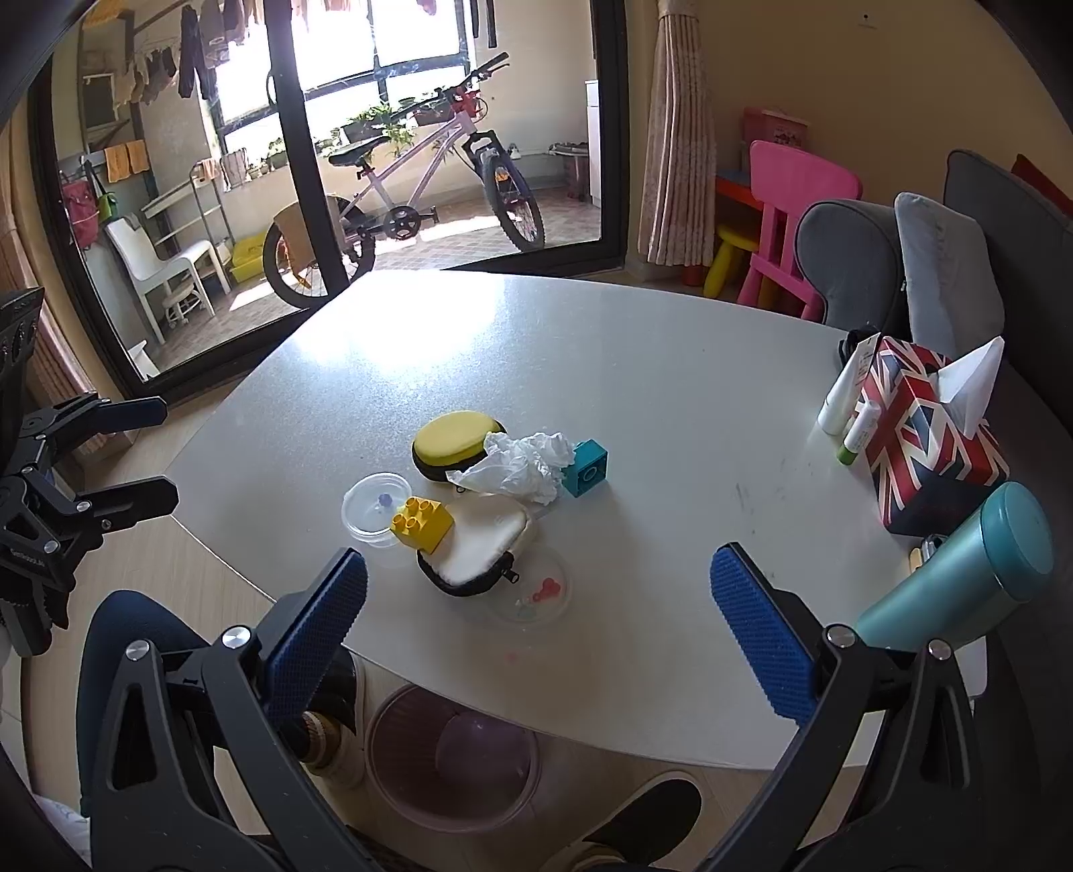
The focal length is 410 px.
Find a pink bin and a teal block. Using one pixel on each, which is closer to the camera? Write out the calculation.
Pink bin: at (453, 767), depth ≈ 48.6 cm
Teal block: at (590, 458), depth ≈ 30.2 cm
Comparison: 30.2 < 48.6
Answer: teal block
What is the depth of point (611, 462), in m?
0.34
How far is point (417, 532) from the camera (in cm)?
26.1
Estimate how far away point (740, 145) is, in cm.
115.5
